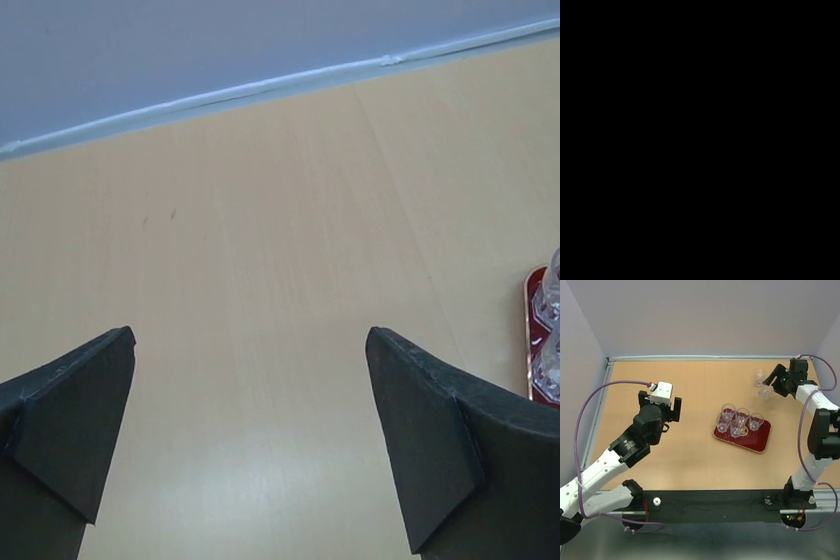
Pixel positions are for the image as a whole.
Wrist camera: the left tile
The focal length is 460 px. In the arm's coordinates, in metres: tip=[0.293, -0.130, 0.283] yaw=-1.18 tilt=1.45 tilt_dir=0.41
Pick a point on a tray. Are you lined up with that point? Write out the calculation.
Tray: pixel (531, 313)
Going straight down, the gripper lands at: (303, 476)
Offset right in the picture ≈ 0.207 m
Offset up in the picture ≈ 0.127 m
Picture right, in the arm's axes = (cos(yaw), sin(yaw)) = (cos(-1.18), sin(-1.18)) = (0.381, -0.925)
Picture up, in the arm's axes = (-sin(yaw), cos(yaw)) = (0.925, 0.381)
Move = offset right · picture right + offset up · picture up = 0.207 · (0.381, -0.925) + 0.127 · (0.925, 0.381) = (0.196, -0.143) m
New position = tip + move = (0.293, -0.130) + (0.196, -0.143) = (0.489, -0.273) m
Length of the move = √(0.196² + (-0.143)²) = 0.243 m
Lined up (within 0.02 m)? 0.243 ≥ 0.02, so no
